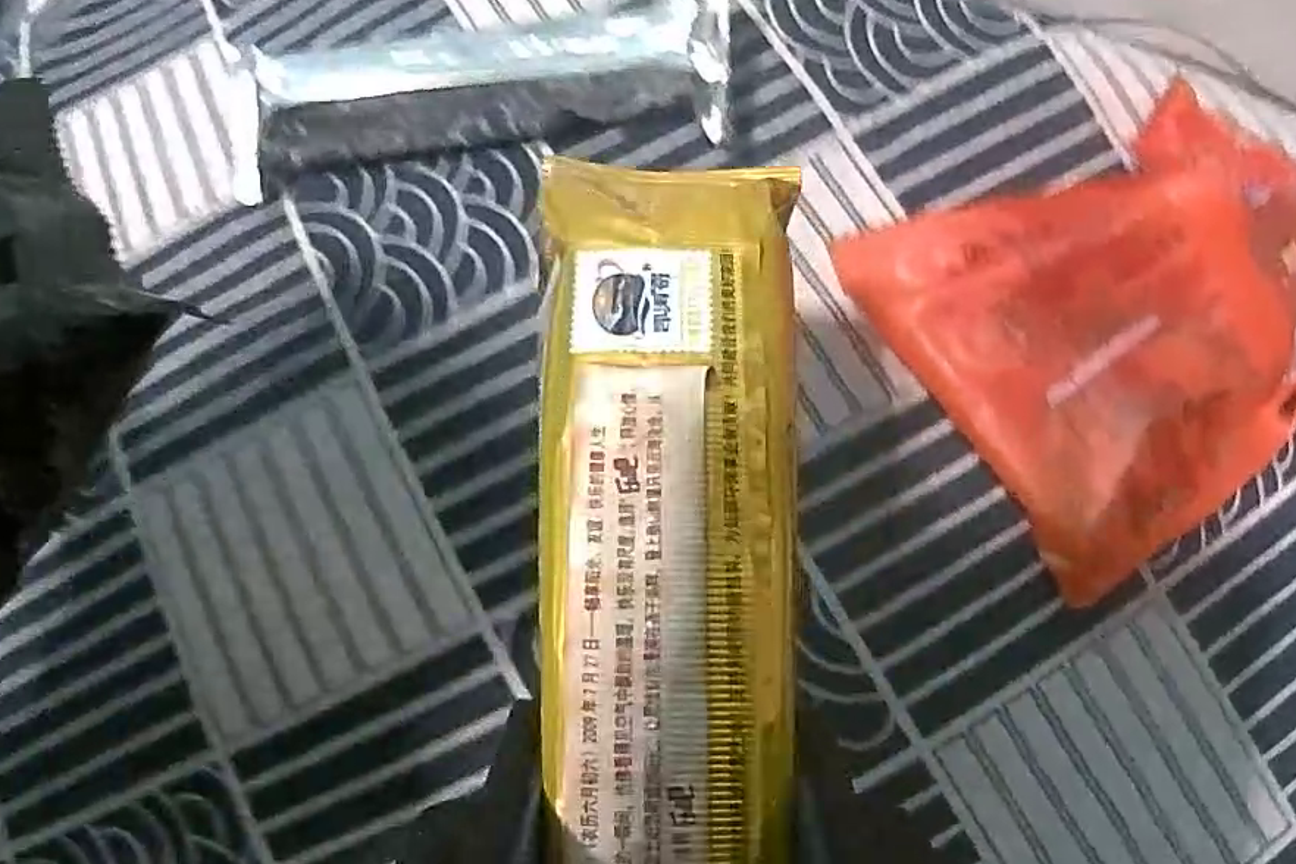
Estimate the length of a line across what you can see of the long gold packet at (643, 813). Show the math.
True size ≈ 2.7 cm
Endpoints: (543, 812), (792, 816)
Size in the image = √((792 - 543)² + (816 - 812)²) = 249 px
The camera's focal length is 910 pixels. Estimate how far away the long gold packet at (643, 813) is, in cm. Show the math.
Depth = focal length · true size / size in the image = 910 · 2.7 / 249 = 9.9 cm
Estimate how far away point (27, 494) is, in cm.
11.5
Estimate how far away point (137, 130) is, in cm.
24.1
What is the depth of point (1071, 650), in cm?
20.0
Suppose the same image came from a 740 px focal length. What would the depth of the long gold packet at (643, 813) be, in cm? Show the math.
Depth = focal length · true size / size in the image = 740 · 2.7 / 249 = 8.0 cm
